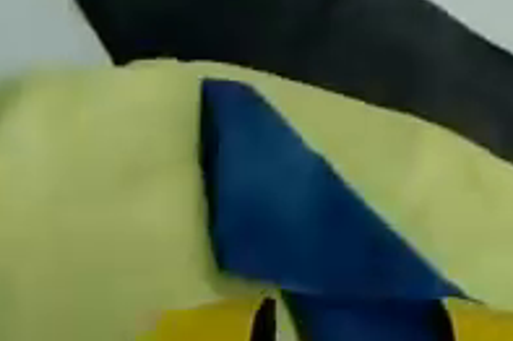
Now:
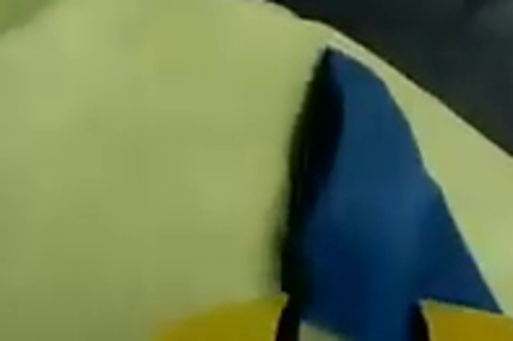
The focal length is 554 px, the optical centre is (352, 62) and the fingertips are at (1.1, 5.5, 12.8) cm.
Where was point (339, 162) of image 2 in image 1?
[228, 166]
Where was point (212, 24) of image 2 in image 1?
[117, 93]
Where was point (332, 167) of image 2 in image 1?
[223, 172]
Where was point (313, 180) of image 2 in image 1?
[214, 186]
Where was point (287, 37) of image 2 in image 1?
[177, 83]
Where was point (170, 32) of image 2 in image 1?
[89, 110]
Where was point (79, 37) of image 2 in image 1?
[28, 131]
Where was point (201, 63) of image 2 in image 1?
[118, 122]
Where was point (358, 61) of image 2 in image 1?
[234, 81]
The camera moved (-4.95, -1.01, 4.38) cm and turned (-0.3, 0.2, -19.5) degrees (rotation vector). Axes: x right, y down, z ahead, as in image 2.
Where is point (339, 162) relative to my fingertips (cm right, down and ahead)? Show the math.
Match in image 1: (228, 166)
Lens distortion: small
Corrected for the turn = (228, 166) rotated by (0.3, -0.2, 19.5) degrees = (199, 115)
Parallax in x = 199 − 339 = -140 px
Pixels from centre = 199 − 352 = -153 px
Depth = (focal length × move right − pixels from centre × move ahead) ÷ parallax = (554 × (-4.95) − (-153) × 4.38) ÷ (-140) = (-2742.3 − (-670.14)) ÷ (-140) = -2072.16 ÷ (-140) = 14.8 cm
Right of the camera = (x − centre x) × depth ÷ focal length = (339 − 352) × 14.8 ÷ 554 = -0.3 cm
Down from the camera = (y − centre y) × depth ÷ focal length = (162 − 62) × 14.8 ÷ 554 = 2.7 cm
From the fingertips = (right, down, depth) − fingertips = (-0.3, 2.7, 14.8) − (1.1, 5.5, 12.8) = (-1.4, -2.8, 2.0) cm
Would closing now pinch that exact spot? no
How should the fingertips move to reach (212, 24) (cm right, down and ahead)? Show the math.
Match in image 1: (117, 93)
Lens distortion: too large to triangulate
Depth by eye ≈ 15.3 cm
Right of the camera = (x − centre x) × depth ÷ focal length = (212 − 352) × 15.3 ÷ 554 = -3.9 cm
Down from the camera = (y − centre y) × depth ÷ focal length = (24 − 62) × 15.3 ÷ 554 = -1.0 cm
From the fingertips = (right, down, depth) − fingertips = (-3.9, -1.0, 15.3) − (1.1, 5.5, 12.8) = (-5.0, -6.5, 2.5) cm
Would closing now pinch that exact spot? no
